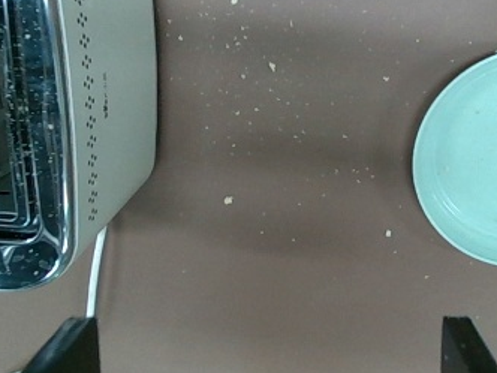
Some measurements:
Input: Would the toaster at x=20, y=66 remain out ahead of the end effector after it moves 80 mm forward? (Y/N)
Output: Y
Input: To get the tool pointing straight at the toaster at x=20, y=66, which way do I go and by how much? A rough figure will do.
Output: left: 155 mm, up: 72 mm
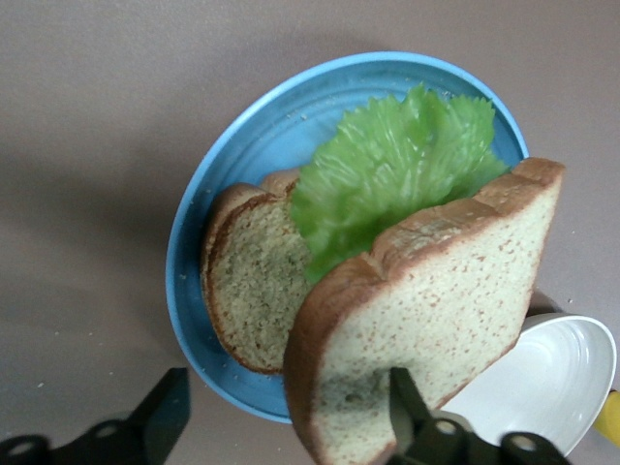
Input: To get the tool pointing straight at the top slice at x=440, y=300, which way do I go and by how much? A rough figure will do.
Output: right: 54 mm, up: 43 mm
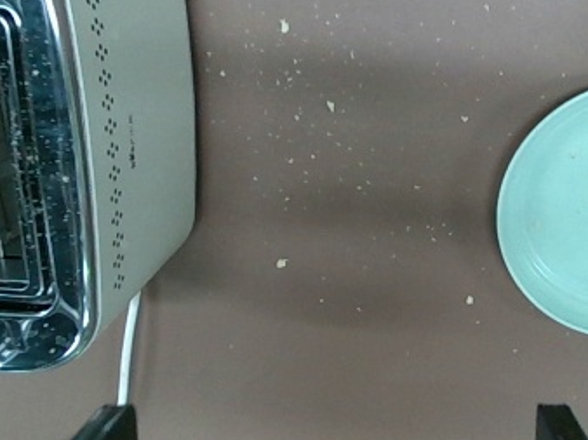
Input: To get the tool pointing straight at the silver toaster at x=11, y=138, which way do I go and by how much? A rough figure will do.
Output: left: 171 mm, up: 60 mm
